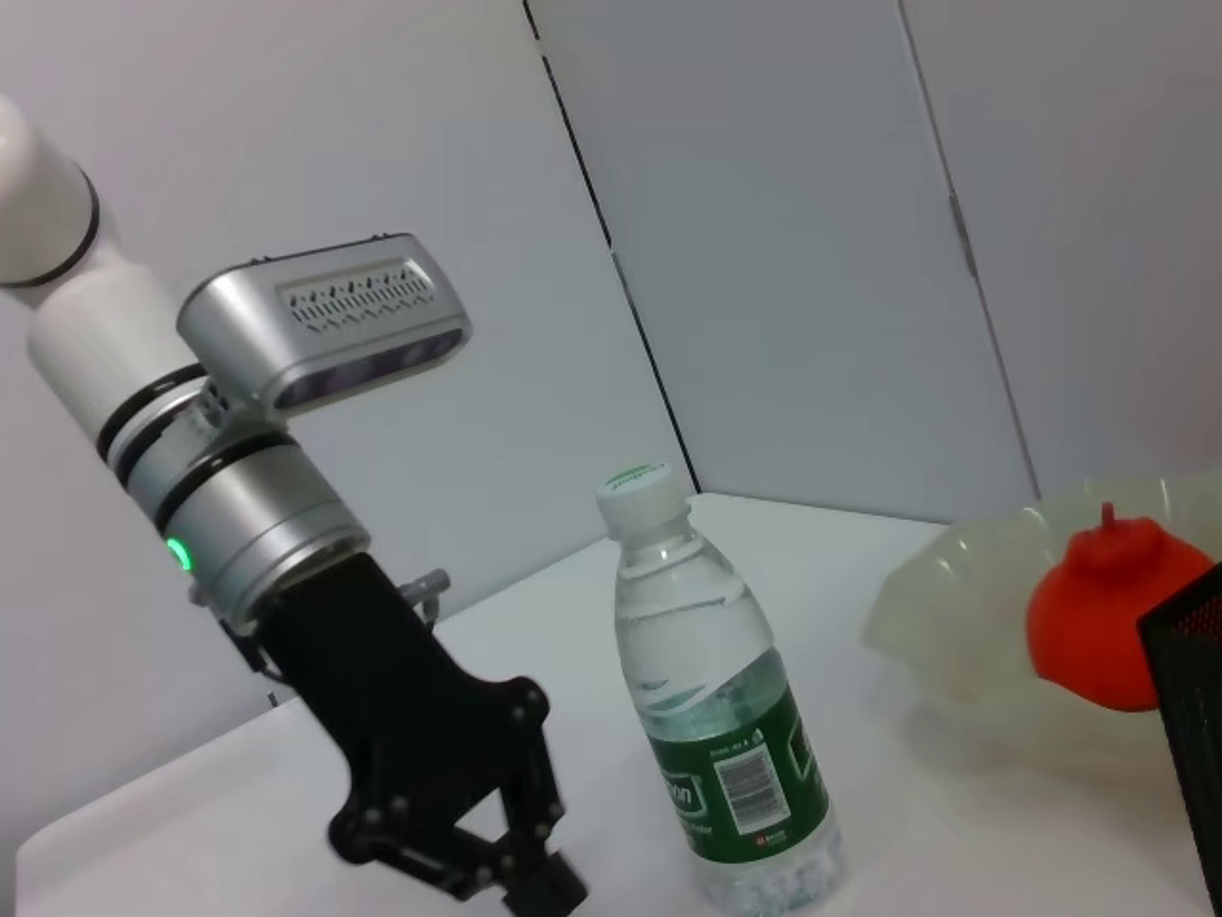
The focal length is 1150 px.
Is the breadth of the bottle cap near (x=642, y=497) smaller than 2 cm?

No.

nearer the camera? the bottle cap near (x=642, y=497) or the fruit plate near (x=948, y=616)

That would be the bottle cap.

